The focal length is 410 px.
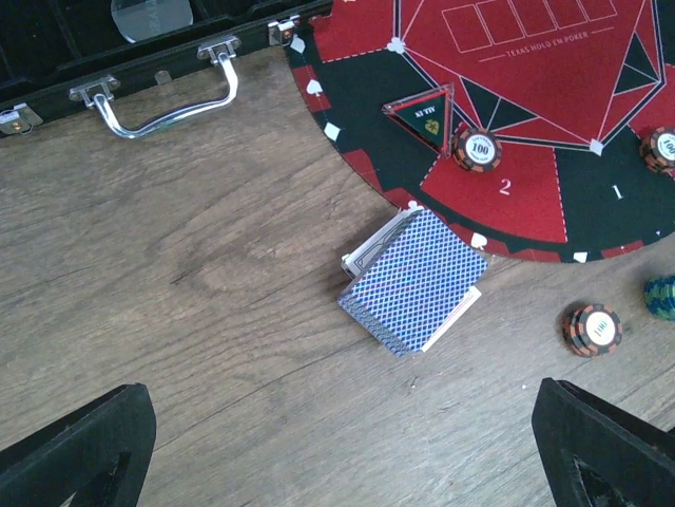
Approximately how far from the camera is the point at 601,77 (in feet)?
1.297

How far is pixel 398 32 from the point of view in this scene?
370 millimetres

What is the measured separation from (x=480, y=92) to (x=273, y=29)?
0.188 metres

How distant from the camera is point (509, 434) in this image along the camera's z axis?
1.049ft

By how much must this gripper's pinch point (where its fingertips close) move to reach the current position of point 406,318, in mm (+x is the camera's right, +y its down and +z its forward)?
(44, 7, 188)

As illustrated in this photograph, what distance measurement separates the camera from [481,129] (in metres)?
0.352

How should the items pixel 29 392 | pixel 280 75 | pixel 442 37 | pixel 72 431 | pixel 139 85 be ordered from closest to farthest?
pixel 72 431 < pixel 29 392 < pixel 139 85 < pixel 280 75 < pixel 442 37

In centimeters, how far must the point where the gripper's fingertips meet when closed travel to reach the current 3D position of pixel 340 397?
22.2

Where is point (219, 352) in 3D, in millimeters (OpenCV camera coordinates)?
(-88, 69, 299)

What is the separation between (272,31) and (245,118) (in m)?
0.071

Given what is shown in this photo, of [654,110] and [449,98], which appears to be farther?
[654,110]

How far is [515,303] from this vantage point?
34.1cm

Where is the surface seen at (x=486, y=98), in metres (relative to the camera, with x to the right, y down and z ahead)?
(0.131, -0.143, 0.371)

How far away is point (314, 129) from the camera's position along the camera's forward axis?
343mm

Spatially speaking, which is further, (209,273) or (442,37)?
(442,37)

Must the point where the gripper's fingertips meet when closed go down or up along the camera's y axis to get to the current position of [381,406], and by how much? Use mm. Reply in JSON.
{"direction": "down", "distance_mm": 77}

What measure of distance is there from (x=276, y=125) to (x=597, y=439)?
1.041 feet

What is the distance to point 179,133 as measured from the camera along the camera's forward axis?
0.325 metres

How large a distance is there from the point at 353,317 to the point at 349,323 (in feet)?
0.064

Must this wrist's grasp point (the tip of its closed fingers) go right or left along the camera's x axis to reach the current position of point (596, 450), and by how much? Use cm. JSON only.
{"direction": "right", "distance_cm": 4.4}

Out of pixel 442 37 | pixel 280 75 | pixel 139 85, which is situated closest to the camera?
pixel 139 85

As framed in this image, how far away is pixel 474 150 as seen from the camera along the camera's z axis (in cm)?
34.7

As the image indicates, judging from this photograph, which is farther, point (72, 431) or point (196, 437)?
point (196, 437)

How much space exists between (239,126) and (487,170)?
20.8 centimetres

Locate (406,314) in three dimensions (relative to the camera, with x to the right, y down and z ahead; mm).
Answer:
(44, 39, 283)

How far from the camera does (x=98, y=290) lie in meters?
0.294

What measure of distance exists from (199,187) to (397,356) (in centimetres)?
20.0
